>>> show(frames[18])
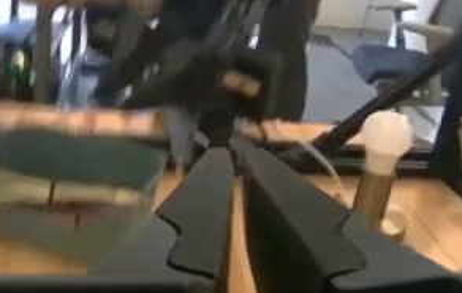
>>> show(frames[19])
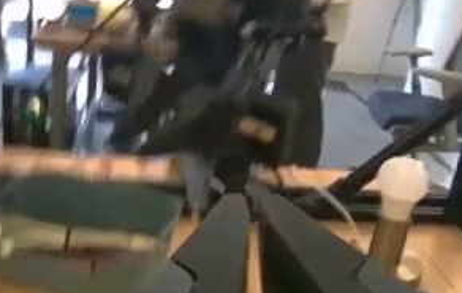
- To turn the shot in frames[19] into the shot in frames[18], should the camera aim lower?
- Yes
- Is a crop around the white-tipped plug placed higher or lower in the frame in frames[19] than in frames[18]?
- Lower
